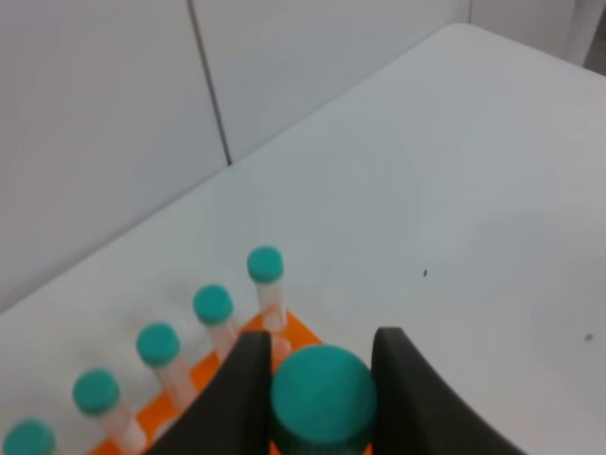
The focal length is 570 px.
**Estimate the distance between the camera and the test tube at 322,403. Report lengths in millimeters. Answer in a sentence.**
The range from the camera to the test tube at 322,403 is 105 mm.

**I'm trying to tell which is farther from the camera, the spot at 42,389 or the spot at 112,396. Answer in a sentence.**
Given the spot at 42,389 and the spot at 112,396, the farther one from the lens is the spot at 42,389.

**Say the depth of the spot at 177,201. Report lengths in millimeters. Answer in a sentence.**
Along the camera's viewing axis, the spot at 177,201 is 522 mm out.

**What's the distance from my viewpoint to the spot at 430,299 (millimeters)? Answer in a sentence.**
Along the camera's viewing axis, the spot at 430,299 is 433 mm out.

